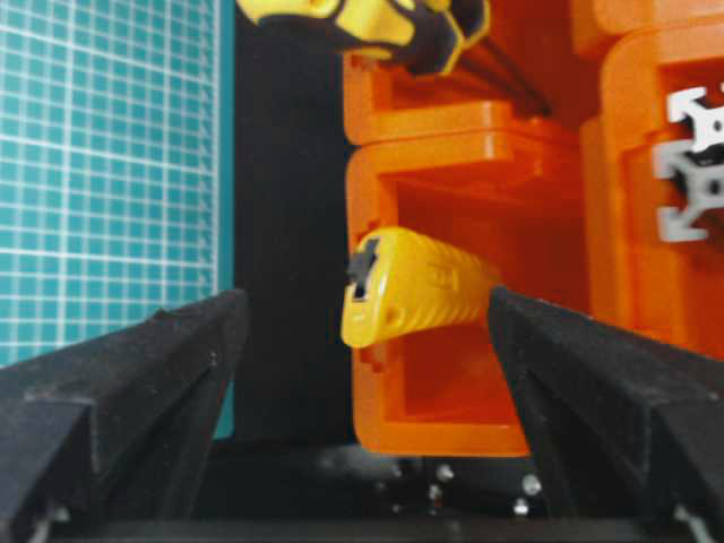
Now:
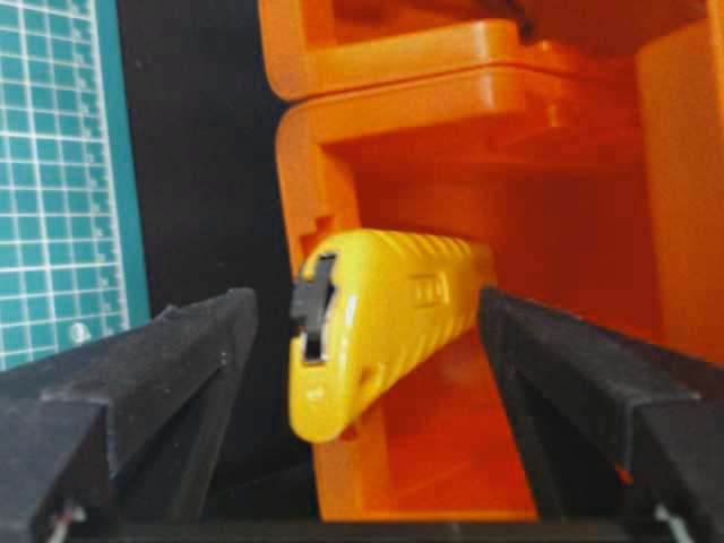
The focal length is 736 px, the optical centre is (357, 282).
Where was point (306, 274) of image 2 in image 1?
[358, 249]
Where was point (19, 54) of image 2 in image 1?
[162, 107]
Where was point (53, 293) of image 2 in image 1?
[165, 283]
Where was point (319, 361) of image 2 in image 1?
[362, 299]
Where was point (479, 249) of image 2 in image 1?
[487, 264]
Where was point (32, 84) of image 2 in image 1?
[169, 128]
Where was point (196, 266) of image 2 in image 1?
[271, 277]
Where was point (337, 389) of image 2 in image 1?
[373, 316]
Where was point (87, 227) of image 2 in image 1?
[195, 237]
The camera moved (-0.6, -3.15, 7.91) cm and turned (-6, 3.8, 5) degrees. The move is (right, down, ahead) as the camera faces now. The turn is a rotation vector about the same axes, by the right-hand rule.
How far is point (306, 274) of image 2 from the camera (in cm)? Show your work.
Same point in image 1: (358, 249)
Lens distortion: small
Without the rotation = (358, 249) rotated by (6, -3.8, -5) degrees = (303, 173)
Disparity in y = 173 - 274 = -101 px
Pixels from centre = 173 - 282 = -109 px
Depth = (focal length * move down - pixels from centre * move ahead) / disparity = (736 * (-3.15) - (-109) * 7.91) / (-101) = (-2318.4 - (-862.19)) / (-101) = -1456.21 / (-101) = 14.4 cm
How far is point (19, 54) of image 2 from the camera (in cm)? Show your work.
Same point in image 1: (162, 107)
Lens distortion: small
Without the rotation = (162, 107) rotated by (6, -3.8, -5) degrees = (83, 40)
Disparity in x = 83 - 19 = 64 px
Pixels from centre = 83 - 357 = -274 px
Depth = (focal length * move right - pixels from centre * move ahead) / disparity = (736 * (-0.6) - (-274) * 7.91) / 64 = (-441.6 - (-2167.34)) / 64 = 1725.74 / 64 = 27.0 cm
